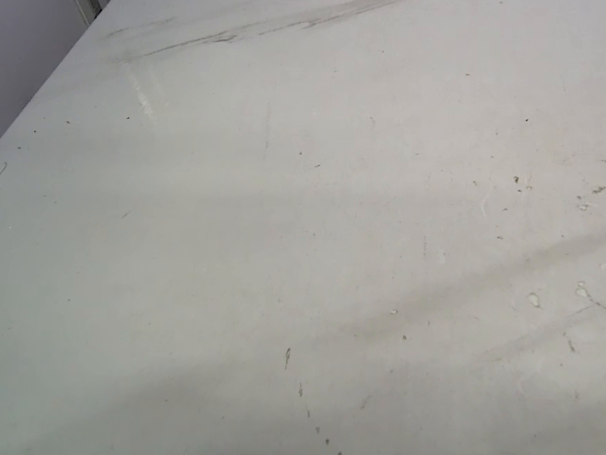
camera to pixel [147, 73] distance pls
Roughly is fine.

around 33 cm

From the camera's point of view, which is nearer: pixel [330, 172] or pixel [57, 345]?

pixel [57, 345]

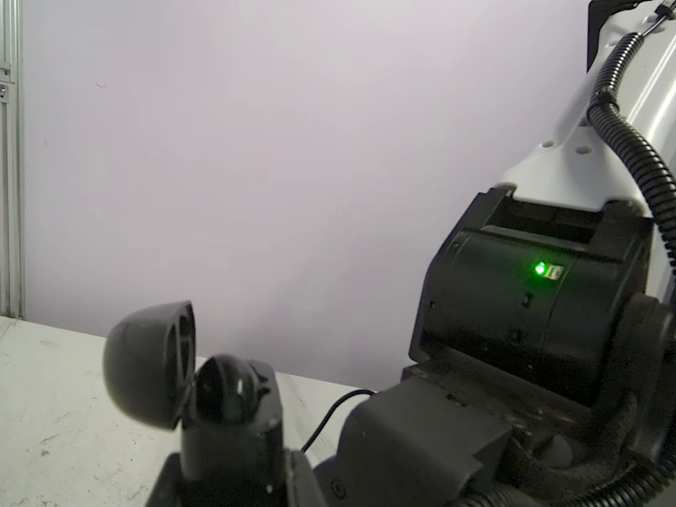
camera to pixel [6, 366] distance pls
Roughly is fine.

around 50 cm

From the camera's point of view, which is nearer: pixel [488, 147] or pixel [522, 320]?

pixel [522, 320]

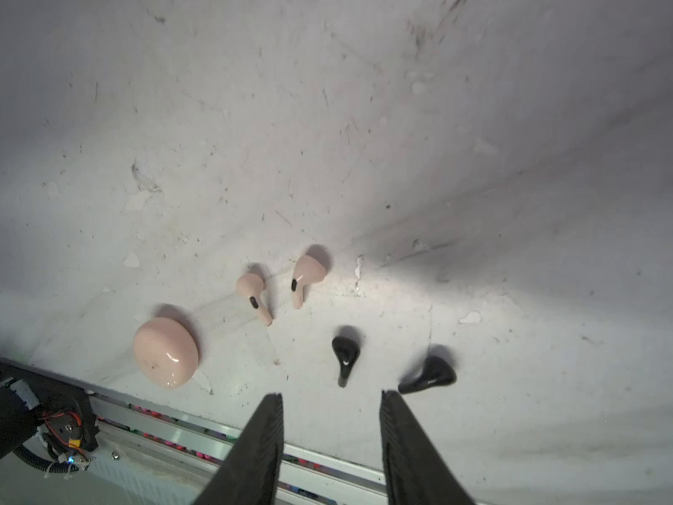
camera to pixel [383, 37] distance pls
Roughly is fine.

around 12 cm

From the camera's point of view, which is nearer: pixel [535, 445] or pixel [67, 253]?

pixel [535, 445]

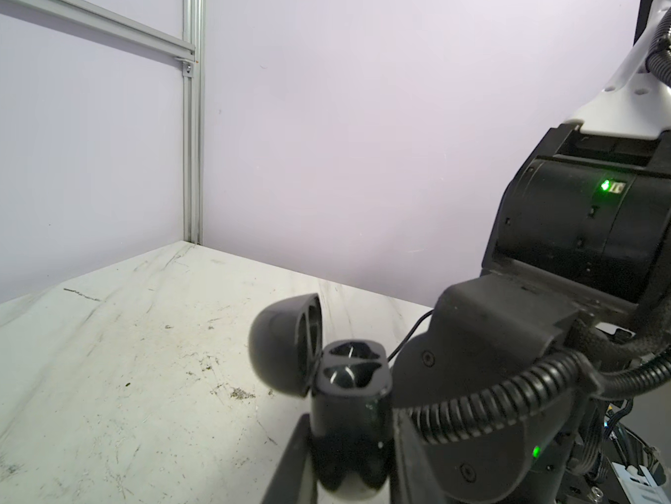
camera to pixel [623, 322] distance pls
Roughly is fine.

around 14 cm

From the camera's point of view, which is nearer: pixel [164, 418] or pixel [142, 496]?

pixel [142, 496]

